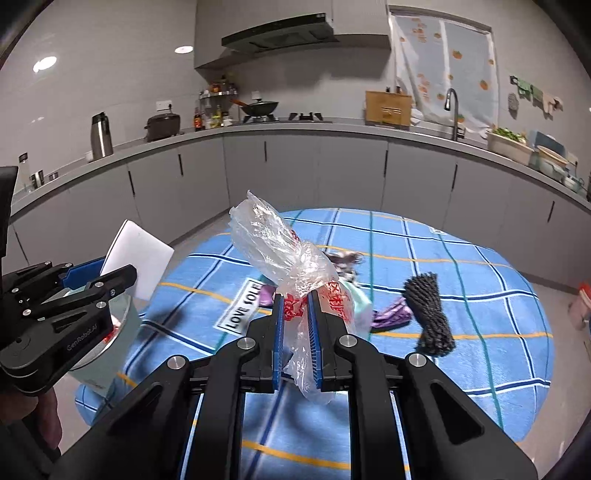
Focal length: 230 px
- Estimate the distance between the camera and the point at (x=462, y=226). Report lengths in centimetres. Number only.
= 113.1
- In the actual world, the point at (x=488, y=231) is how far from the point at (x=454, y=201), in centimetres? Number only.
= 32.6
- Which is nearer to us in this shot, the point at (x=187, y=167) or the point at (x=454, y=201)?
= point at (x=454, y=201)
- What distance is there between the point at (x=182, y=243) and the point at (x=187, y=167), in centimetres? Number only.
= 56.0
- Distance from camera to the point at (x=182, y=243): does it exceed 260 cm? (yes/no)
= no
